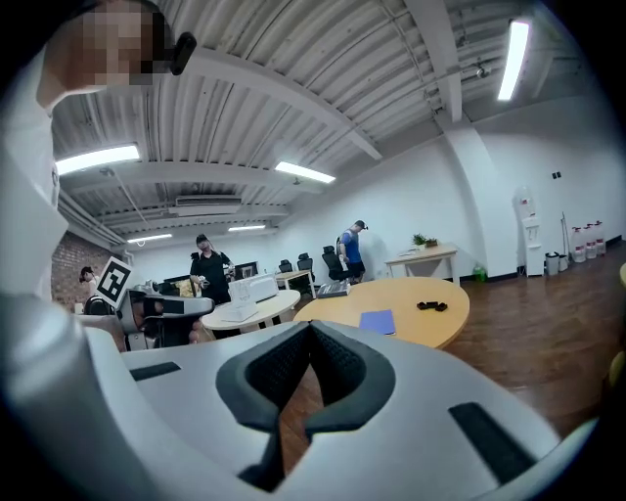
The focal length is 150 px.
From where the picture was taken, the blue book at (377, 321) is about 0.60 meters away.
Relative to the camera, point (391, 192) sits at a depth of 2.68 meters.
The vector from the blue book at (377, 321) to point (252, 180) has a length of 2.84 meters.
Between point (196, 265) and point (211, 213), the one that comes first in depth is point (196, 265).
In this photo, of point (272, 291) and point (434, 334), the more distant one is point (272, 291).
Of point (283, 224) and point (252, 180), the shallower in depth is point (252, 180).
From point (196, 265) to point (272, 291) it is 1.03 meters.
